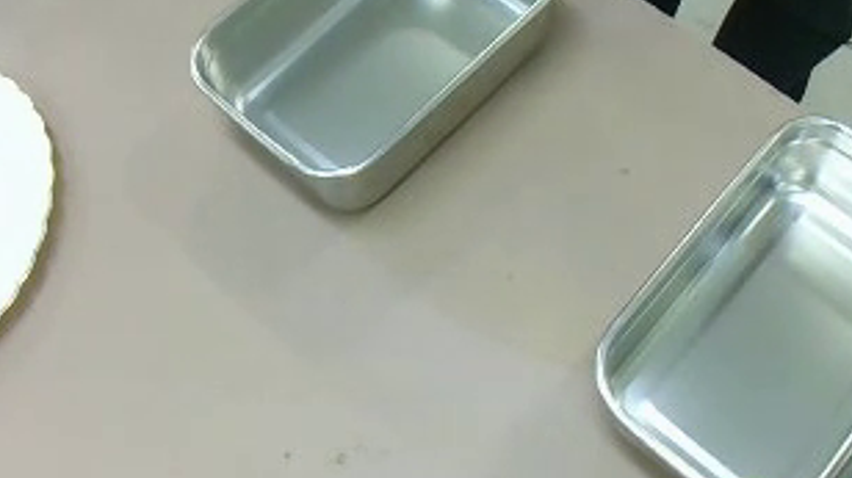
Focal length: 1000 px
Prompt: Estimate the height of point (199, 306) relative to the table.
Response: Its height is 0.0 centimeters.

